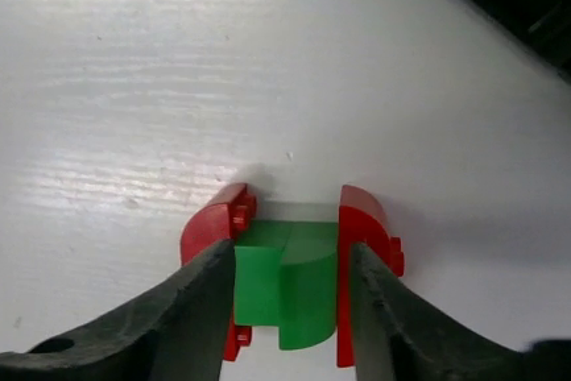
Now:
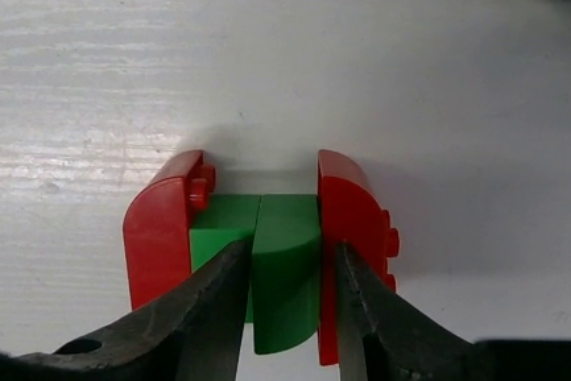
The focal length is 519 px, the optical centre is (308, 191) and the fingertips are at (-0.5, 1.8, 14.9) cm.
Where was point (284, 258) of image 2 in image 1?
[305, 269]
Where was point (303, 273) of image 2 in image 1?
[322, 283]
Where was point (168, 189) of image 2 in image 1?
[216, 212]
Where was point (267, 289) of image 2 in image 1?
[290, 295]
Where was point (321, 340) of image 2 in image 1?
[338, 342]
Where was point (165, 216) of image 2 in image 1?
[213, 234]
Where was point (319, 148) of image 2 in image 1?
[344, 183]
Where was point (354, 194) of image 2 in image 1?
[367, 224]
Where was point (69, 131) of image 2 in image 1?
[150, 159]
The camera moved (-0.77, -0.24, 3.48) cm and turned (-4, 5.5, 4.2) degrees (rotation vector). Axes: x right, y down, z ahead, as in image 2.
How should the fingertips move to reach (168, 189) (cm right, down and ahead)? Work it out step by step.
Match in image 1: (216, 212)
Lens distortion: small
Without the rotation = (216, 212) rotated by (4, -5.5, -4.2) degrees = (164, 184)
Disparity in y = 184 - 189 = -5 px, too small to triangulate
Depth ≈ 14.6 cm
Right of the camera = (x - centre x) × depth / focal length = (168 - 308) × 14.6 / 519 = -3.9 cm
Down from the camera = (y - centre y) × depth / focal length = (189 - 191) × 14.6 / 519 = -0.1 cm
Offset = (right, down, depth) - fingertips = (-3.9, -0.1, 14.6) - (-0.5, 1.8, 14.9) = (-3.4, -1.9, -0.3) cm
Between the fingers? maybe
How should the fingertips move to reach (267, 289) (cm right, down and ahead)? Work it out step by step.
Match in image 1: (290, 295)
Lens distortion: small
Without the rotation = (290, 295) rotated by (4, -5.5, -4.2) degrees = (247, 261)
Disparity in y = 261 - 289 = -28 px
Pixels from centre = 261 - 191 = 70 px
Depth = (focal length × move down - pixels from centre × move ahead) / disparity = (519 × (-0.24) - 70 × 3.48) / (-28) = (-124.56 - 243.6) / (-28) = -368.16 / (-28) = 13.1 cm
Right of the camera = (x - centre x) × depth / focal length = (267 - 308) × 13.1 / 519 = -1.0 cm
Down from the camera = (y - centre y) × depth / focal length = (289 - 191) × 13.1 / 519 = 2.5 cm
Offset = (right, down, depth) - fingertips = (-1.0, 2.5, 13.1) - (-0.5, 1.8, 14.9) = (-0.5, 0.7, -1.8) cm
Between the fingers? yes
